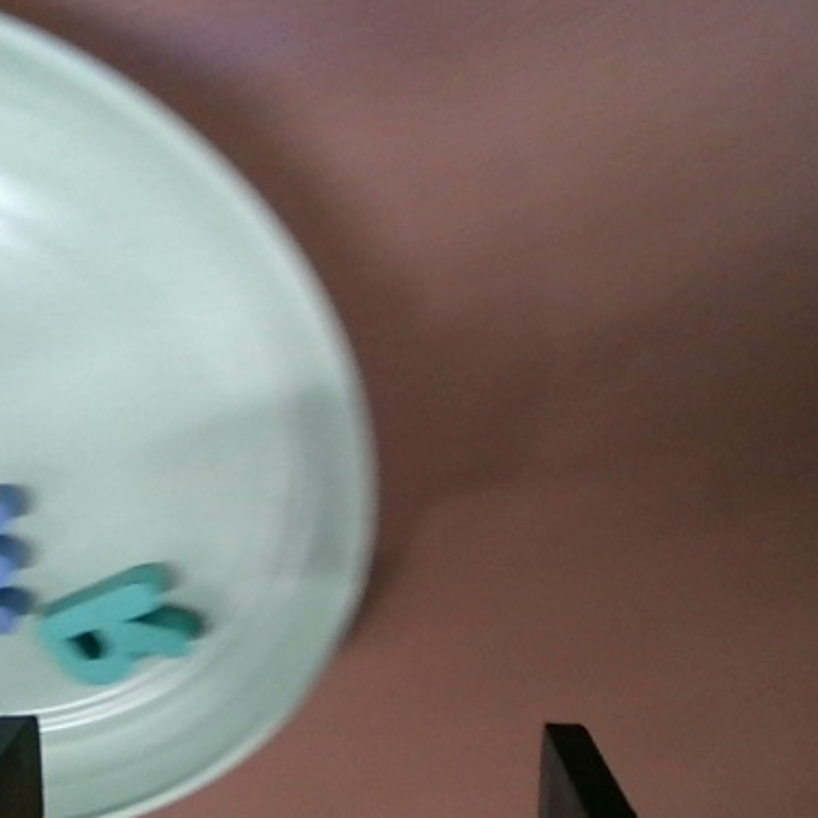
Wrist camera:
1. Does the left side of the frame lie nearer to the teal letter than the right side does?
yes
2. With the camera held level facing north, which way from centre lies the teal letter, east or west?
west
